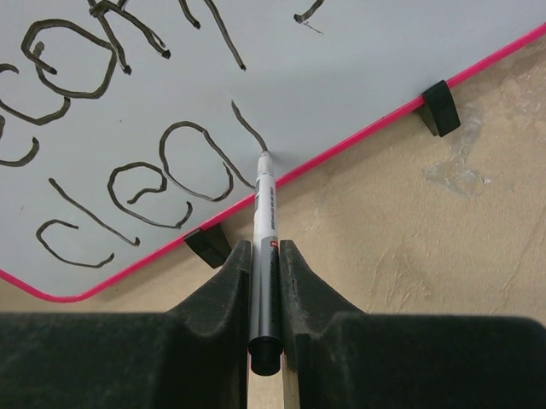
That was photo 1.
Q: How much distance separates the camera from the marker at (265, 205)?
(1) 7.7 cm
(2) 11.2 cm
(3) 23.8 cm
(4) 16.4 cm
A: (4)
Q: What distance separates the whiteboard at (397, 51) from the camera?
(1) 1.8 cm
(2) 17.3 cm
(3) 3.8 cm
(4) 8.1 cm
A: (2)
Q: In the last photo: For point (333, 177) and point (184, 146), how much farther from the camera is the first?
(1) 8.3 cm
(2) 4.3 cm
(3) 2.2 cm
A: (2)
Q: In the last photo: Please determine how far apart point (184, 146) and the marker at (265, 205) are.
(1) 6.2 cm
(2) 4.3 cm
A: (1)
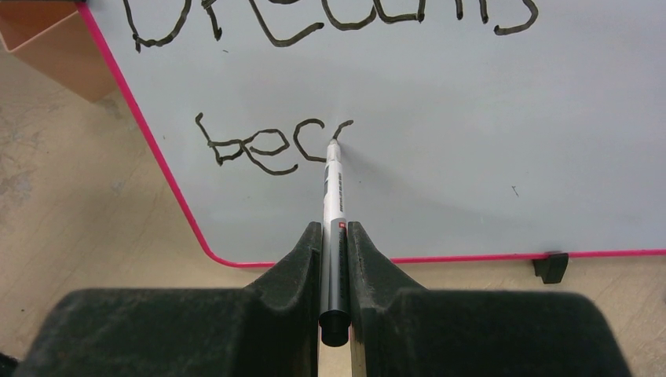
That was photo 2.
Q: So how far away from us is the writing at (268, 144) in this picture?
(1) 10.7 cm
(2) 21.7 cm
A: (2)
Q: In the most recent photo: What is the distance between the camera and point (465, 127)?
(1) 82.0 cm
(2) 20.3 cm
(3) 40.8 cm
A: (2)
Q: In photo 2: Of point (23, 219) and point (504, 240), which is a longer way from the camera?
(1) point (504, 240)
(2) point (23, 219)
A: (2)
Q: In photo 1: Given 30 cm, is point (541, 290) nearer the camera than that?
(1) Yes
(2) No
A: (1)
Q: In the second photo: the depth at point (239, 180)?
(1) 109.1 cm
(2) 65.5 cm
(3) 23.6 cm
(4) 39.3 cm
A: (3)
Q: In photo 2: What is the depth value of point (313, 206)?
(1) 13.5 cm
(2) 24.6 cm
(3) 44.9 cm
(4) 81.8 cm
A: (2)
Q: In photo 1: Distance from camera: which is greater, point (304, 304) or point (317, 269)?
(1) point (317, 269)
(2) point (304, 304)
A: (1)
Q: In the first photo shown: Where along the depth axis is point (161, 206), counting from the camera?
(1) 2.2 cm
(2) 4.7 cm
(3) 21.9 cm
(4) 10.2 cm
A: (3)
